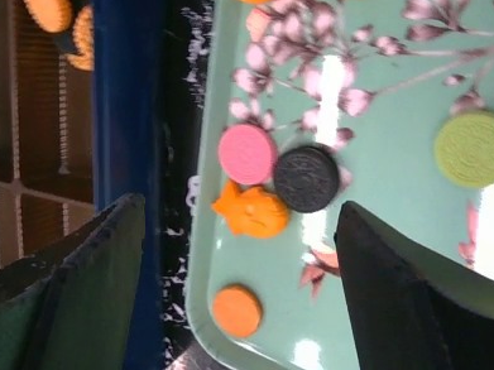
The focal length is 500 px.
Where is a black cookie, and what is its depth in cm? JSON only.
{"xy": [305, 174], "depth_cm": 32.8}
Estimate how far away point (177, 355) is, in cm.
44.0
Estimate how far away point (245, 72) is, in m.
0.350
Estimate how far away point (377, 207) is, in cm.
32.2
